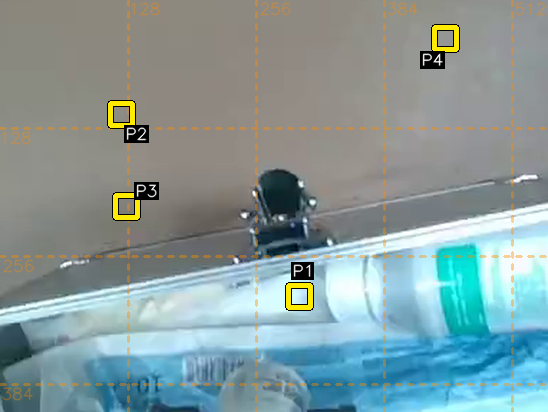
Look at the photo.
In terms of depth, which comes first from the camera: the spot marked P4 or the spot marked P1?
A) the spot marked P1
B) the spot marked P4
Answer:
A) the spot marked P1
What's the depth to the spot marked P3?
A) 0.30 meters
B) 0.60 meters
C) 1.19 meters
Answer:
A) 0.30 meters
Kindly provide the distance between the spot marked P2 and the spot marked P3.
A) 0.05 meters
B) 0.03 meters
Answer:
A) 0.05 meters
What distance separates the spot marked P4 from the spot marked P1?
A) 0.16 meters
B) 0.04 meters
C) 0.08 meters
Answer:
A) 0.16 meters
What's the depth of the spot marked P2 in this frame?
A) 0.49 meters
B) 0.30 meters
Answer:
B) 0.30 meters
